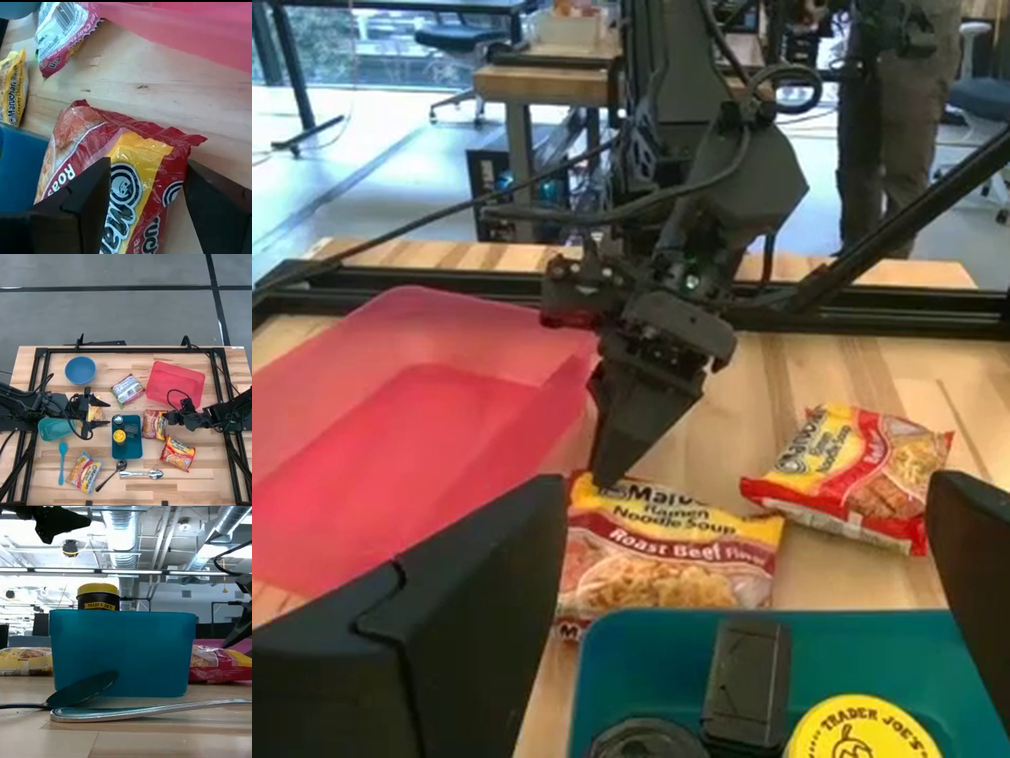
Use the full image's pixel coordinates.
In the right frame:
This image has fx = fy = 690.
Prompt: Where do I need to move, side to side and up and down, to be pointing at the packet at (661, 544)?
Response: Left: 3.0 centimeters / down: 14.8 centimeters.

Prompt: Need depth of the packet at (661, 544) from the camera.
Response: 36.4 centimeters.

